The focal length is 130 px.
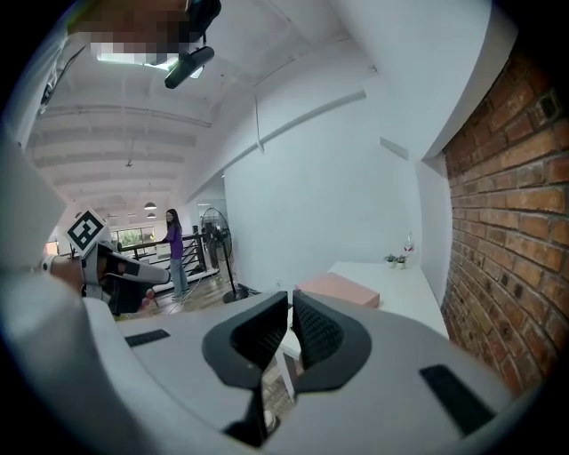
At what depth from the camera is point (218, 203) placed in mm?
3081

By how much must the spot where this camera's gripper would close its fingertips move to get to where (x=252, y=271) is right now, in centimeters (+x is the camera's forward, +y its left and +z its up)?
(181.8, 50.6, -62.9)

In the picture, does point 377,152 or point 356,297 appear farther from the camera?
point 377,152

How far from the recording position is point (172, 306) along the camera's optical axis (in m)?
1.732

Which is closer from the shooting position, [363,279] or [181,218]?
[363,279]

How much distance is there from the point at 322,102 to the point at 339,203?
95.6 centimetres

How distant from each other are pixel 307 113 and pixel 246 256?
6.385 feet

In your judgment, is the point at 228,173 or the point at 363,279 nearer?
the point at 363,279

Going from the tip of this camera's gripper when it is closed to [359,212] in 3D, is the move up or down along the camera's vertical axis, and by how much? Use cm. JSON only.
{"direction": "up", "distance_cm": 15.6}

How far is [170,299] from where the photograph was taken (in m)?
1.941

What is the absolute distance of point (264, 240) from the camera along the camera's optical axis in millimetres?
1668

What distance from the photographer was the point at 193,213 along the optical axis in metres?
3.471

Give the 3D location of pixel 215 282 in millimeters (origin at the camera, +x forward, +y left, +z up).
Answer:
(2711, 1595, -1270)

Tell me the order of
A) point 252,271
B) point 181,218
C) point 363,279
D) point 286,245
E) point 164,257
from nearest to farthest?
point 363,279 → point 286,245 → point 252,271 → point 164,257 → point 181,218

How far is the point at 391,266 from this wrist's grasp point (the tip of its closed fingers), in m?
0.939

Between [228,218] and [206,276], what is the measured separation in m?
2.035

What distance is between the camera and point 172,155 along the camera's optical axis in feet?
10.139

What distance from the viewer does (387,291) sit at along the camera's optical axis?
523 millimetres

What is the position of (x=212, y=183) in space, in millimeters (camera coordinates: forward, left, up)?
(2575, 1571, 895)

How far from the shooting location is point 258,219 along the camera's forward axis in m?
1.694

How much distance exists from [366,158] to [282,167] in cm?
83.3

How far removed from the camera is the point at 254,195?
66.37 inches

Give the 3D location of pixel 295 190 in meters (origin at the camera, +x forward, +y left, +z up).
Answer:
(1.319, -0.091, 0.352)

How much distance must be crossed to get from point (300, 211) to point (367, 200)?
2.041ft

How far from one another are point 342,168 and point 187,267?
4362 millimetres

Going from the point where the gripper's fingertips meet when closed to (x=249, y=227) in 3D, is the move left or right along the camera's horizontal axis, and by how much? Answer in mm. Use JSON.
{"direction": "left", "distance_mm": 504}

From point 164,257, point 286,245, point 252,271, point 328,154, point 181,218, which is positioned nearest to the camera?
point 328,154
